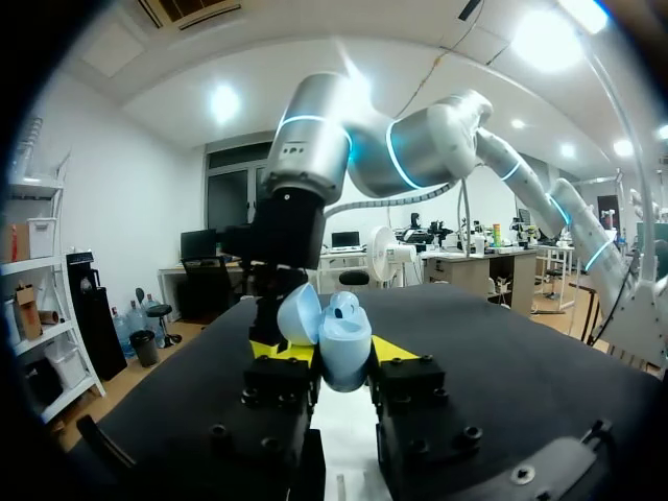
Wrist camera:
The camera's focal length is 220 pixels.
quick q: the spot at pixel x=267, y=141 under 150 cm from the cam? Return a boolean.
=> False
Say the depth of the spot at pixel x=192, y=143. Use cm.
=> 233.8 cm
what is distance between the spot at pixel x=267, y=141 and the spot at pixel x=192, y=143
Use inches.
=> 46.5 in
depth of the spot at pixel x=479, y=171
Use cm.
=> 276.5 cm
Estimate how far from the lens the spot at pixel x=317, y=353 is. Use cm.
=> 10.8 cm
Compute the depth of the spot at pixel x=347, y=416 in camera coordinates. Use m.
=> 0.167 m
